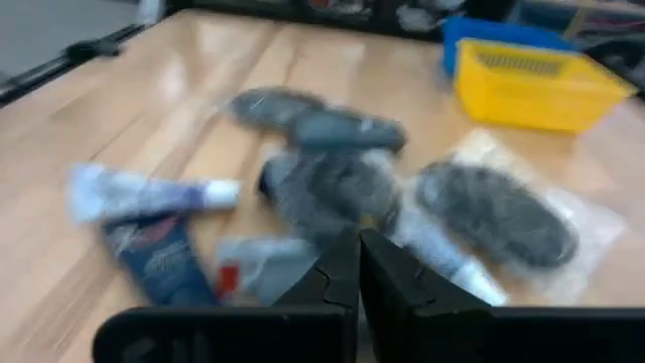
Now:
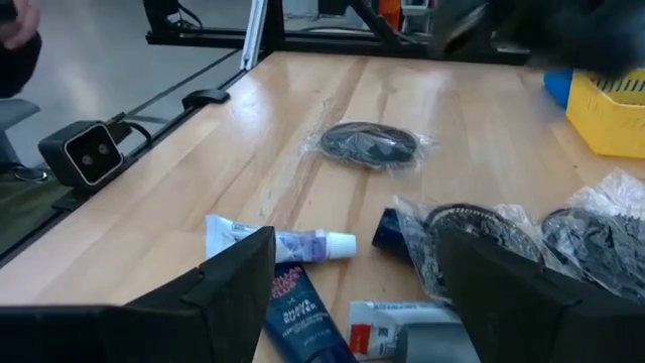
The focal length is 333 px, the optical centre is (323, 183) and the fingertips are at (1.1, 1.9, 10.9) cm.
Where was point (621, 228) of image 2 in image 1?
[476, 176]
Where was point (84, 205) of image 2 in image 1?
out of view
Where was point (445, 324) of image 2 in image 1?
[301, 259]
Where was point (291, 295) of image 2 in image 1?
[160, 244]
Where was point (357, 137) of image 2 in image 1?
[258, 97]
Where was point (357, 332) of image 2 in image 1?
[227, 273]
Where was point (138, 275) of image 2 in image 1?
out of view
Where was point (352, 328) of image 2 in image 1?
[221, 270]
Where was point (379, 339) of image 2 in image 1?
[248, 276]
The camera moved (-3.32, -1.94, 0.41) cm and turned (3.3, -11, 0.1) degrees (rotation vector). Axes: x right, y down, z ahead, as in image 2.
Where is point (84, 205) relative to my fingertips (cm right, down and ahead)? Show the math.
Match in image 1: out of view, so can't triangulate
Estimated depth: about 26.8 cm
Right of the camera: about -19.5 cm
Down from the camera: about 1.7 cm
From the fingertips = (right, down, depth) - fingertips = (-19.5, 1.7, 26.8) - (1.1, 1.9, 10.9) = (-20.6, -0.2, 15.9) cm
Between the fingers? no
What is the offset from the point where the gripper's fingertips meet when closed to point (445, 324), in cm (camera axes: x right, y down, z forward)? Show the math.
Match in image 1: (301, 259)
Lens distortion: small
Without the rotation = (301, 259) rotated by (-3.3, 11, -0.1) degrees = (366, 280)
Parallax in x = 366 - 445 = -79 px
Pixels from centre = 366 - 323 = 43 px
Depth = (focal length * move right - pixels from centre * move ahead) / parallax = (333 * (-3.32) - 43 * 0.41) / (-79) = (-1105.56 - 17.63) / (-79) = -1123.19 / (-79) = 14.2 cm
Right of the camera = (x - centre x) * depth / focal length = (445 - 323) * 14.2 / 333 = 5.2 cm
Down from the camera = (y - centre y) * depth / focal length = (324 - 183) * 14.2 / 333 = 6.0 cm
From the fingertips = (right, down, depth) - fingertips = (5.2, 6.0, 14.2) - (1.1, 1.9, 10.9) = (4.1, 4.1, 3.3) cm
Between the fingers? no
